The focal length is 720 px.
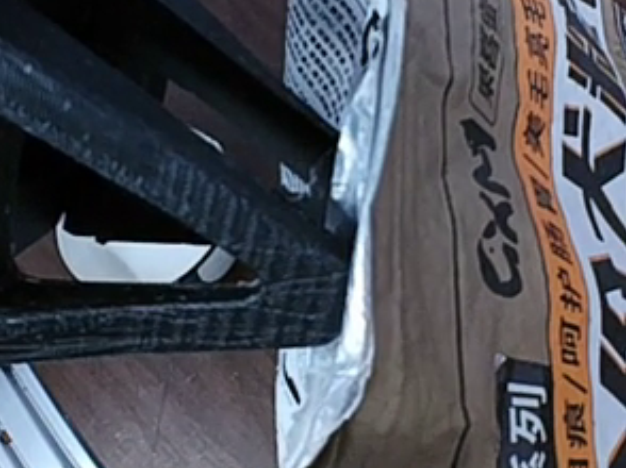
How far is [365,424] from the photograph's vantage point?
4.23 inches

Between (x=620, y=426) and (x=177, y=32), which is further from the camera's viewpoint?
(x=620, y=426)

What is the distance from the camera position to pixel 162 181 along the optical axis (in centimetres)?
9.9

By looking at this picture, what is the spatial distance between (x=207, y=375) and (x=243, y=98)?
0.301m

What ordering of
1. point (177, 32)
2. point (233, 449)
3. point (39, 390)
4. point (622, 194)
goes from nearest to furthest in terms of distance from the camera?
point (177, 32) < point (622, 194) < point (233, 449) < point (39, 390)

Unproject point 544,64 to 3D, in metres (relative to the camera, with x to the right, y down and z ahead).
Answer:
(0.065, -0.046, 0.192)

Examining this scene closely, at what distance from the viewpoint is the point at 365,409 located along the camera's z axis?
0.107 m

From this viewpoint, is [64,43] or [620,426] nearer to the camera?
[64,43]

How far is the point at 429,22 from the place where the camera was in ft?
0.512

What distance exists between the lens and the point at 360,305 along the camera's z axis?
10.9cm

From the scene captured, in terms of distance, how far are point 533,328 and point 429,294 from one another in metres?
0.037

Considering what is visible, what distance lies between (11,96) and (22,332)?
1.51 inches

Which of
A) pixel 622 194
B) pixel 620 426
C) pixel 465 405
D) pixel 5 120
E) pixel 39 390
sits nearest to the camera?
pixel 5 120

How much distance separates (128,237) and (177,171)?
3.02 inches

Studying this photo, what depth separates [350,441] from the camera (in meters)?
0.105

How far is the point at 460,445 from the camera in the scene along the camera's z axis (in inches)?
4.89

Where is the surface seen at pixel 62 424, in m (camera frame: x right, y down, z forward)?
(-0.155, 0.124, 0.430)

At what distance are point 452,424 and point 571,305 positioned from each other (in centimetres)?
5.9

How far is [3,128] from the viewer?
0.327ft

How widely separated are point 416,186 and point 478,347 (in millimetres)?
33

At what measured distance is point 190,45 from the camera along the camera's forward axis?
0.148 metres

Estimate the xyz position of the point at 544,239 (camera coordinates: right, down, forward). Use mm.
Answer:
(54, 2, 165)

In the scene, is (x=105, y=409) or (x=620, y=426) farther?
(x=105, y=409)
